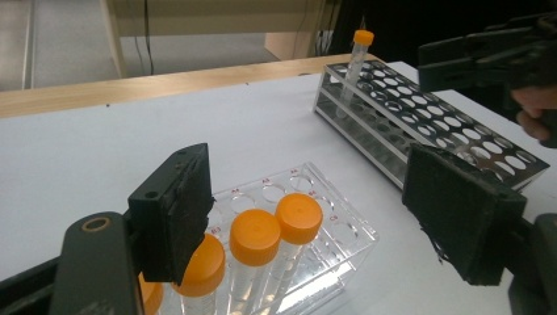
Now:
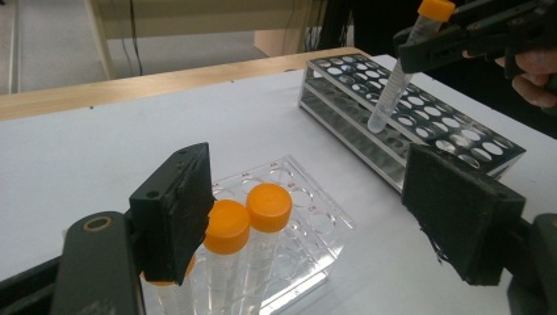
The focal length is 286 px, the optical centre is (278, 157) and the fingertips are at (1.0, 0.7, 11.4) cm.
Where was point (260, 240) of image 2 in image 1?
[287, 251]
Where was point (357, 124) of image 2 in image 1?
[374, 131]
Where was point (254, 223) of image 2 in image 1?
[284, 235]
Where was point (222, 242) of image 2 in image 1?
[253, 253]
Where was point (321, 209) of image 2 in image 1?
[342, 219]
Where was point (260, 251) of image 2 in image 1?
[285, 261]
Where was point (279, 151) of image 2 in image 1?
[295, 157]
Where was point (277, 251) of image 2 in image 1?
[299, 261]
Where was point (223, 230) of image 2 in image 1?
[255, 241]
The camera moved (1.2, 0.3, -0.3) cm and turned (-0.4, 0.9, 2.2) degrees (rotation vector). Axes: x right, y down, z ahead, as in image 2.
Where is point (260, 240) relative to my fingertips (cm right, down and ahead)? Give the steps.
Match in image 1: (287, 251)
Lens distortion: small
With the camera's turn undone = (287, 251) rotated by (0.4, -0.9, -2.2) degrees = (286, 248)
Shift in x = 286 - 260 = 26 px
Pixels from centre = 286 - 278 = 8 px
Depth = (focal length * move right - pixels from centre * move ahead) / shift = (286 * 1.2 - 8 * (-0.3)) / 26 = (343.2 - (-2.4)) / 26 = 345.6 / 26 = 13.3 cm
Right of the camera = (x - centre x) * depth / focal length = (260 - 278) * 13.3 / 286 = -0.8 cm
Down from the camera = (y - centre y) * depth / focal length = (240 - 157) * 13.3 / 286 = 3.9 cm
From the fingertips = (right, down, depth) - fingertips = (-0.8, 3.9, 13.3) - (1.0, 0.7, 11.4) = (-1.8, 3.2, 1.9) cm
If I closed now, would that point be between the fingertips? no
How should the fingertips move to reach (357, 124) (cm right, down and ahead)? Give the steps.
Match in image 1: (374, 131)
Lens distortion: small
With the camera's turn undone = (374, 131) rotated by (0.4, -0.9, -2.2) degrees = (368, 126)
Shift in x = 368 - 357 = 11 px
Pixels from centre = 368 - 278 = 90 px
Depth = (focal length * move right - pixels from centre * move ahead) / shift = (286 * 1.2 - 90 * (-0.3)) / 11 = (343.2 - (-27)) / 11 = 370.2 / 11 = 33.7 cm
Right of the camera: about 9.4 cm
Down from the camera: about -4.0 cm
From the fingertips = (right, down, depth) - fingertips = (9.4, -4.0, 33.7) - (1.0, 0.7, 11.4) = (8.4, -4.7, 22.3) cm
If I closed now, would that point be between the fingertips? no
